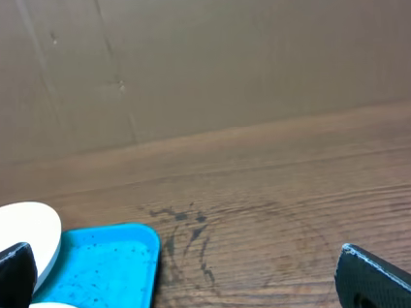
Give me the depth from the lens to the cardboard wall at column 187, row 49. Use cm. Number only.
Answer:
55.1
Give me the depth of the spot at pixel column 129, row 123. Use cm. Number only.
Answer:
62.0
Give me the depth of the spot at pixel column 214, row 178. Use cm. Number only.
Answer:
47.6
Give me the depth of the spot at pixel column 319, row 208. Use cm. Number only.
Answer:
37.9
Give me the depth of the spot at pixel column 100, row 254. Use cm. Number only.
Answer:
36.8
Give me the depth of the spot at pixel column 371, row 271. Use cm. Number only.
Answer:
8.1
